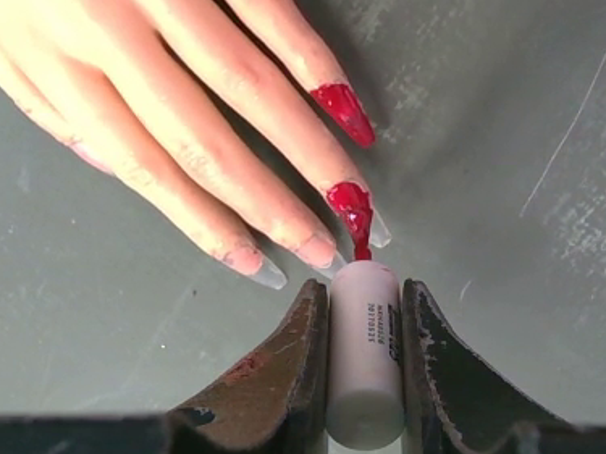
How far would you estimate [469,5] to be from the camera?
0.161 m

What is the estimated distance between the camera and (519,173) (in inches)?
6.79

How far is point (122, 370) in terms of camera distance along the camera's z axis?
9.45 inches

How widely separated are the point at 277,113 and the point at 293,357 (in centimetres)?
8.1

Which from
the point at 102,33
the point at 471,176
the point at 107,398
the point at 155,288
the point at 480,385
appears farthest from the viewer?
the point at 107,398

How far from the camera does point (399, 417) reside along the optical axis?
4.49 inches

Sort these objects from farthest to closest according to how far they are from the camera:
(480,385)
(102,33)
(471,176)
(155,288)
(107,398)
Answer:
(107,398) > (155,288) > (471,176) > (102,33) > (480,385)

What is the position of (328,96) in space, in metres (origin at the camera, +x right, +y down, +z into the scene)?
(0.007, -0.033, 0.159)

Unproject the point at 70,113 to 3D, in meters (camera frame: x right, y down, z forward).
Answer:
(-0.060, -0.030, 0.173)

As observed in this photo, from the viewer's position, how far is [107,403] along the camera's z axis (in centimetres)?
24.7

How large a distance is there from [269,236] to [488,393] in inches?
4.32

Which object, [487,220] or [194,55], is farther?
[487,220]

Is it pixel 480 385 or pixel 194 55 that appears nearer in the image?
pixel 480 385

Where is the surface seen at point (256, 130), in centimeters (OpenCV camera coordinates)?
(-1.3, -2.8, 18.4)

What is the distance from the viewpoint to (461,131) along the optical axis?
6.82 inches

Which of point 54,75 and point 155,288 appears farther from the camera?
point 155,288

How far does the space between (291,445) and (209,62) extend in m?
0.113

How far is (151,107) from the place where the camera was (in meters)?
0.164

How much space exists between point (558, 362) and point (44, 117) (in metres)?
0.169

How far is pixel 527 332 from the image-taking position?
0.188 m

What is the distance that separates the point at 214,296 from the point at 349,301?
0.307ft

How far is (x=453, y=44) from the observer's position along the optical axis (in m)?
0.166

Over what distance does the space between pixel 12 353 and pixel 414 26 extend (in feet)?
0.625
